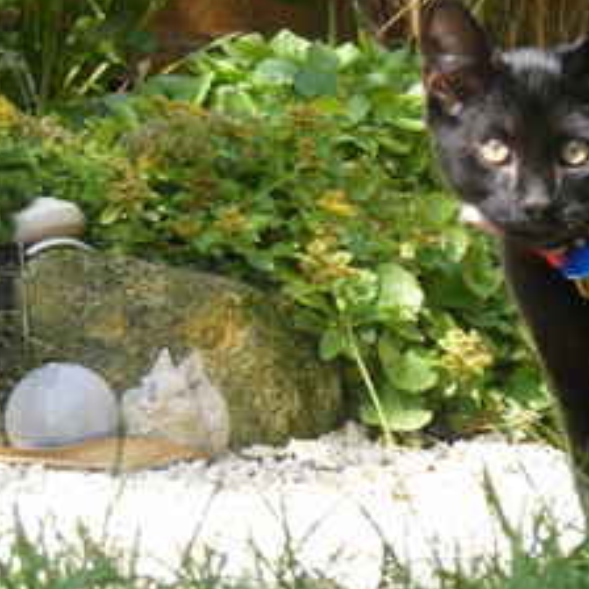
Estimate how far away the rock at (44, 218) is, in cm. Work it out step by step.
Endpoints: (12, 225), (84, 215)
Real span ≈ 14.9 cm
Apparent span = sqrt((84 - 12)^2 + (225 - 215)^2) = 73 px
Focal length ≈ 1750 px
Depth = focal length * real span / apparent span = 1750 * 14.9 / 73 = 357.2 cm
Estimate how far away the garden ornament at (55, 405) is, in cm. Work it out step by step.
Endpoints: (4, 405), (120, 405)
Real span ≈ 21.5 cm
Apparent span = 120 - 4 = 116 px
Depth = focal length * real span / apparent span = 1750 * 21.5 / 116 = 324.4 cm
